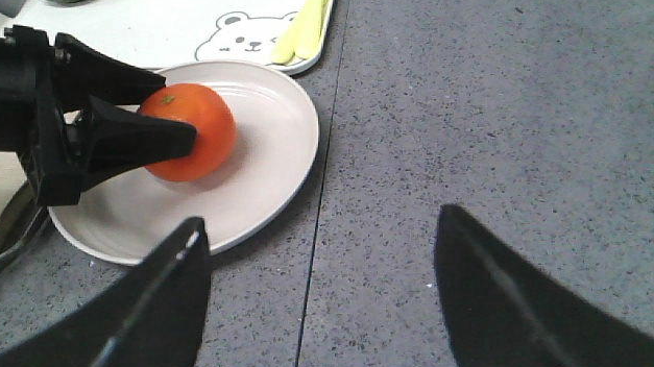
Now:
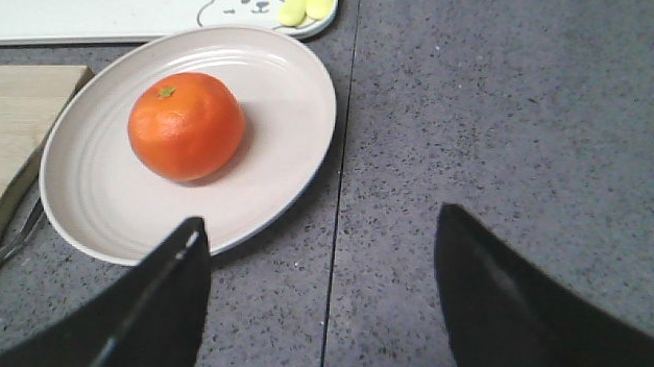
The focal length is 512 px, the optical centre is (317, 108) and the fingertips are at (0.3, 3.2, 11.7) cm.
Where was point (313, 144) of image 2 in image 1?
[297, 164]
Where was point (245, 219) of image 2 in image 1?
[233, 227]
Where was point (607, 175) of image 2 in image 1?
[553, 199]
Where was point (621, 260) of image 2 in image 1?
[561, 269]
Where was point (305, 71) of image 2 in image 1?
[292, 102]
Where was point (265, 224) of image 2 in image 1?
[251, 232]
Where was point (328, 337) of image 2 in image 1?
[304, 331]
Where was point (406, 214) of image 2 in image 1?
[377, 228]
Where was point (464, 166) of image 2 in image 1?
[430, 188]
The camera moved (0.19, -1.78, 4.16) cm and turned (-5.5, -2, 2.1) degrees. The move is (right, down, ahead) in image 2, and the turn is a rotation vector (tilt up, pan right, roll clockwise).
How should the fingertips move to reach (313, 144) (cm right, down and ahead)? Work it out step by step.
Match in image 1: (297, 164)
Lens distortion: small
Corrected for the turn = (297, 164) rotated by (5.5, 2, -2.1) degrees = (316, 115)
Shift in y = 115 - 144 = -29 px
Pixels from centre = 115 - 108 = 7 px
Depth = (focal length * move down - pixels from centre * move ahead) / shift = (512 * (-1.78) - 7 * 4.16) / (-29) = (-911.36 - 29.12) / (-29) = -940.48 / (-29) = 32.4 cm
Right of the camera = (x - centre x) * depth / focal length = (313 - 317) * 32.4 / 512 = -0.3 cm
Down from the camera = (y - centre y) * depth / focal length = (144 - 108) * 32.4 / 512 = 2.3 cm
Offset = (right, down, depth) - fingertips = (-0.3, 2.3, 32.4) - (0.3, 3.2, 11.7) = (-0.6, -0.9, 20.7) cm
Between the fingers? no
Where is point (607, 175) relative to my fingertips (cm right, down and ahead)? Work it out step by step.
Match in image 1: (553, 199)
Lens distortion: small
Corrected for the turn = (553, 199) rotated by (5.5, 2, -2.1) degrees = (574, 141)
Shift in y = 141 - 175 = -34 px
Pixels from centre = 141 - 108 = 33 px
Depth = (focal length * move down - pixels from centre * move ahead) / shift = (512 * (-1.78) - 33 * 4.16) / (-34) = (-911.36 - 137.28) / (-34) = -1048.64 / (-34) = 30.8 cm
Right of the camera ~ 17.2 cm
Down from the camera ~ 4.0 cm
Offset = (right, down, depth) - fingertips = (17.2, 4.0, 30.8) - (0.3, 3.2, 11.7) = (16.9, 0.8, 19.1) cm
Between the fingers? no
